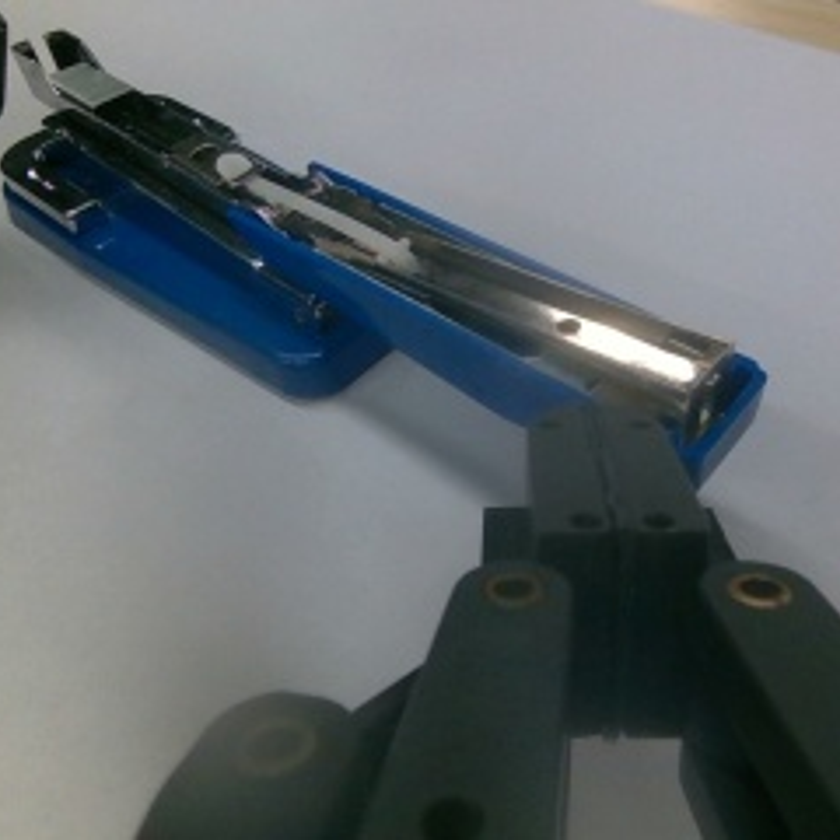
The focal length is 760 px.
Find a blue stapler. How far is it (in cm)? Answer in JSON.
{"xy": [288, 264], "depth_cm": 15.9}
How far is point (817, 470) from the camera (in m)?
0.152
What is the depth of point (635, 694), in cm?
7.5
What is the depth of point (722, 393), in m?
0.112
